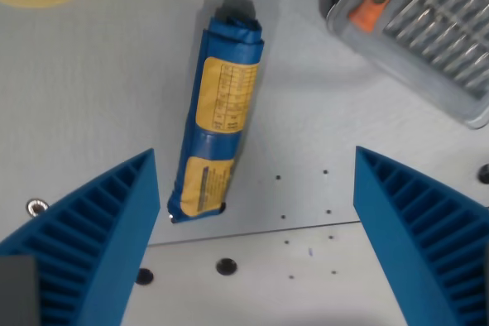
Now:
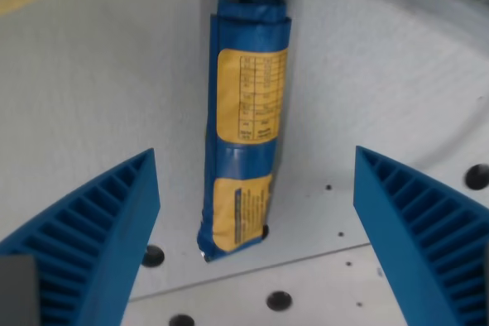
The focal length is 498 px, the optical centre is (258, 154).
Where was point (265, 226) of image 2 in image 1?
[223, 202]
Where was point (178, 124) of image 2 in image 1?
[164, 110]
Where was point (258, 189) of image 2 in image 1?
[222, 169]
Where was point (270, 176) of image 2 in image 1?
[232, 161]
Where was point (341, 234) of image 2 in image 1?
[283, 217]
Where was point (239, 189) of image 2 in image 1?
[207, 167]
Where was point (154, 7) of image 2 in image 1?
[159, 16]
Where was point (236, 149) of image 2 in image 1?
[208, 135]
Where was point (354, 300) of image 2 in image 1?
[287, 273]
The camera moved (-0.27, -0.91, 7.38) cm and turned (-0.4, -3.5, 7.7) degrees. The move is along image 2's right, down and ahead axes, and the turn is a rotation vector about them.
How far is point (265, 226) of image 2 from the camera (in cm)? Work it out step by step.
Match in image 1: (223, 202)
Lens distortion: small
Corrected for the turn = (223, 202) rotated by (0.4, 3.5, -7.7) degrees = (260, 201)
Disparity in y = 201 − 226 = -25 px
Pixels from centre = 201 − 154 = 47 px
Depth = (focal length × move down − pixels from centre × move ahead) ÷ disparity = (498 × (-0.91) − 47 × 7.38) ÷ (-25) = (-453.18 − 346.86) ÷ (-25) = -800.04 ÷ (-25) = 32.0 cm
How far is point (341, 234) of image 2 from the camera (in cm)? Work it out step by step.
Match in image 1: (283, 217)
Lens distortion: small
Corrected for the turn = (283, 217) rotated by (0.4, 3.5, -7.7) degrees = (322, 208)
Disparity in y = 208 − 234 = -26 px
Pixels from centre = 208 − 154 = 54 px
Depth = (focal length × move down − pixels from centre × move ahead) ÷ disparity = (498 × (-0.91) − 54 × 7.38) ÷ (-26) = (-453.18 − 398.52) ÷ (-26) = -851.7 ÷ (-26) = 32.8 cm
